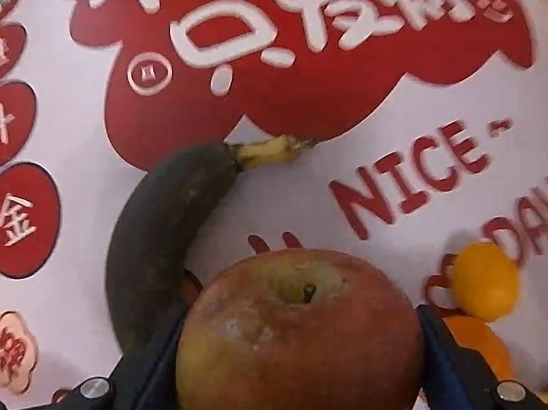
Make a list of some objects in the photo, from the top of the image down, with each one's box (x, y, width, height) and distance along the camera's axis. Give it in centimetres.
1. dark brown banana: [105, 136, 209, 216]; 14.7 cm
2. small orange fruit: [450, 242, 69, 80]; 15.4 cm
3. small orange fruit: [445, 316, 71, 66]; 15.3 cm

